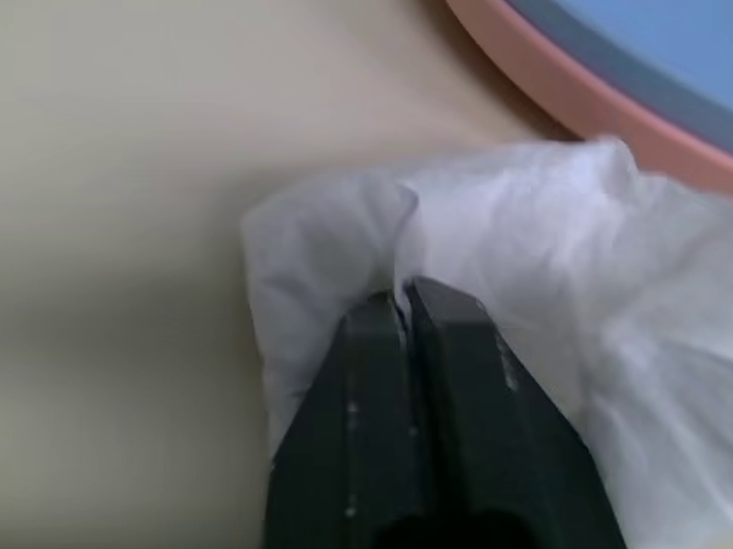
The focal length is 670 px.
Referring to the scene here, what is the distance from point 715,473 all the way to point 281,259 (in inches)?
2.36

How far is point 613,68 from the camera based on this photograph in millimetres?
114

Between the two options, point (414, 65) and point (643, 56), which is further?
point (414, 65)

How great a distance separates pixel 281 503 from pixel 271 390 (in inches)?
1.37

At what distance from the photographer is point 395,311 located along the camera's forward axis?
0.08m

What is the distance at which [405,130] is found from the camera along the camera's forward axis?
5.25 inches

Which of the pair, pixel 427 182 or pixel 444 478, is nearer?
pixel 444 478

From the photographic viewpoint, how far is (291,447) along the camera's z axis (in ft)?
0.21

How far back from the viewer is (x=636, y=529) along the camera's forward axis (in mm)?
75

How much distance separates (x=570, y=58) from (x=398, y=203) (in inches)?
1.84

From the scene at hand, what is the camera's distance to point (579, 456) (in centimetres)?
6.6

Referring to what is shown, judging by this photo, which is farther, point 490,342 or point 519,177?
point 519,177

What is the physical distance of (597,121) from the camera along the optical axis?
0.391 feet

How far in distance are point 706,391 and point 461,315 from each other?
30mm

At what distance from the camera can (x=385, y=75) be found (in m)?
0.14

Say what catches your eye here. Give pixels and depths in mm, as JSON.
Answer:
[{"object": "crumpled white tissue", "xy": [681, 327], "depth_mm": 81}]

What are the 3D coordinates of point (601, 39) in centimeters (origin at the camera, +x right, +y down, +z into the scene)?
(3.9, -3.9, 11.3)

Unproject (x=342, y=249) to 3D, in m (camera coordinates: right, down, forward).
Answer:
(-0.004, -0.004, 0.093)
